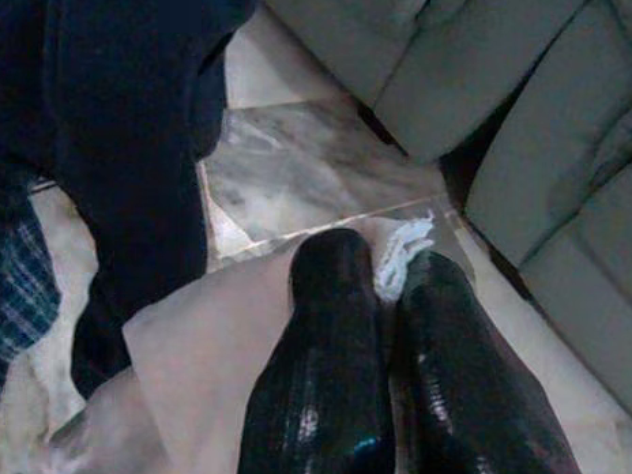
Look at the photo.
Next, the distance between point x=421, y=361 and point x=357, y=323. I need it in centimetres. Just the number. 0.9
Next, the distance between point x=620, y=296 and point x=364, y=157. I need it in centimetres. Just the number. 52.8
Next, the distance between point x=245, y=119 and point x=548, y=117. I need it in centimetres. Just the number. 54.5
Relative to point x=357, y=323, how far back does point x=620, y=296 sit in centimetres? Just the number. 75.8
